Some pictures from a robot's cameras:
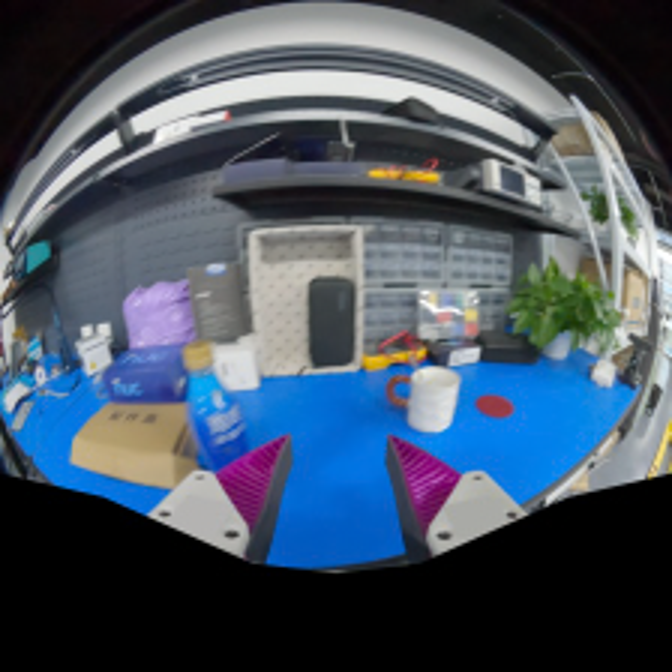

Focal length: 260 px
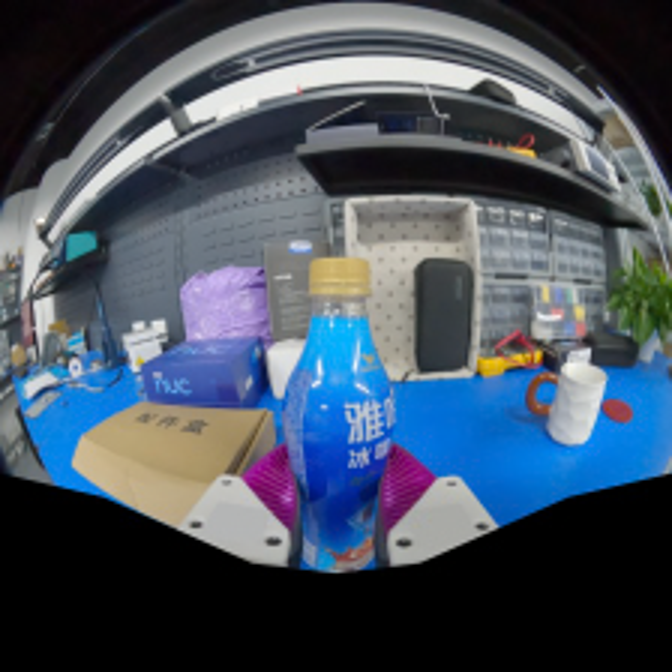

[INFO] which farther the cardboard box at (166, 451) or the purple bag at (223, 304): the purple bag
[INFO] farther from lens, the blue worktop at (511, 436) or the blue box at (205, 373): the blue box
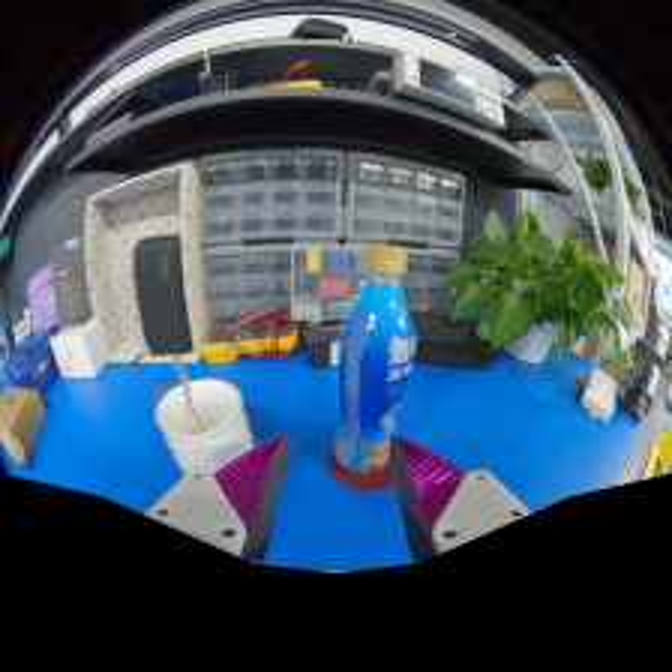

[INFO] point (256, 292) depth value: 50.3 cm
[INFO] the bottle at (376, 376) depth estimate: 19.4 cm
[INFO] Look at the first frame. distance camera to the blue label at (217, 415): 22.3 cm
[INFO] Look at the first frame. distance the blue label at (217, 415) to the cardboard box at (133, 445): 20.3 cm
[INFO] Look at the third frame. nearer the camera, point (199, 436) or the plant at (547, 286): point (199, 436)
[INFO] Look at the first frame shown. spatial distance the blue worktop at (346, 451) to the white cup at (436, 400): 16.4 cm
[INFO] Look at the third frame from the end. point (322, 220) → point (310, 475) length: 57.3 cm
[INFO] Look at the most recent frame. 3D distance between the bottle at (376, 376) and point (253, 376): 27.3 cm
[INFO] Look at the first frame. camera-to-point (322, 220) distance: 62.7 cm
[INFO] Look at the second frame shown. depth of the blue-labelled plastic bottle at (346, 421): 9.2 cm
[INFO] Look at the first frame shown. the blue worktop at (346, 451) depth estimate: 38.9 cm
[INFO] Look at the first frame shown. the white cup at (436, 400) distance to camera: 38.5 cm
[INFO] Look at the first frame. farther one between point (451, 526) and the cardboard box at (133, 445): the cardboard box at (133, 445)
